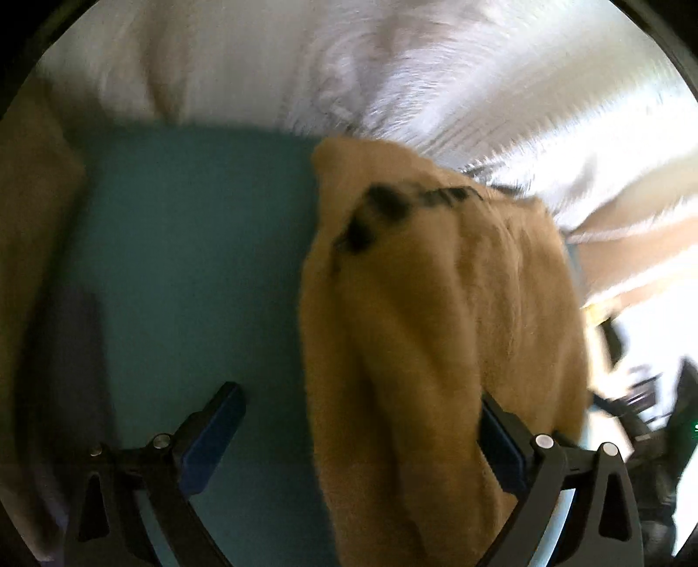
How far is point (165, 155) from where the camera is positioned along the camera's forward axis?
135mm

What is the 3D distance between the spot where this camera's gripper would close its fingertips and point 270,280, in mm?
64

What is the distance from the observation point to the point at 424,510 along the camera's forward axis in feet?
0.257

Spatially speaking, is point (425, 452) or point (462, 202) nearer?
point (425, 452)

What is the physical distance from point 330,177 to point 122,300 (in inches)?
5.35

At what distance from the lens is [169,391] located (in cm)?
10.3

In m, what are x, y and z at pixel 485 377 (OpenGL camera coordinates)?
(0.067, -0.038, -0.116)

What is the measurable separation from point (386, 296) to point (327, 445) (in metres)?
0.065

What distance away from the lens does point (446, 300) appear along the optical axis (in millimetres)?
97

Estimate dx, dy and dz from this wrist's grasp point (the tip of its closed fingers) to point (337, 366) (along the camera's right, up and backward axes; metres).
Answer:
(-0.004, 0.007, 0.024)

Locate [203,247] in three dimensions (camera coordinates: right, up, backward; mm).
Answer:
(-82, 28, -134)

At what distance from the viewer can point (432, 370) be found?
9.1cm

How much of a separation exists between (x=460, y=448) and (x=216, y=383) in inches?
4.41

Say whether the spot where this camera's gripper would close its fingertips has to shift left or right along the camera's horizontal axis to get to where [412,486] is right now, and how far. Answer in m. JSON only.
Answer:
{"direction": "right", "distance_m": 0.025}

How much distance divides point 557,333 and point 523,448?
11.9 centimetres

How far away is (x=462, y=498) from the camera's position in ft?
0.252

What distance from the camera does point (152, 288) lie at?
114mm

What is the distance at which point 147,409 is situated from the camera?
0.313 feet

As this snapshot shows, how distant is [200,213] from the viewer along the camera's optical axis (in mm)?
140

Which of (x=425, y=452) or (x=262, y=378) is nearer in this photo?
(x=425, y=452)

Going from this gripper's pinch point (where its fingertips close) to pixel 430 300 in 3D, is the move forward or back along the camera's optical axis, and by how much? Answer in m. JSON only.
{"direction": "back", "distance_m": 0.033}

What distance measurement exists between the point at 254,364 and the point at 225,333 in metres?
0.022

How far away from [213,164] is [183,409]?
15.3 cm

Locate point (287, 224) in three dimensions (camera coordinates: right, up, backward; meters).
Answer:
(-0.039, 0.047, -0.163)
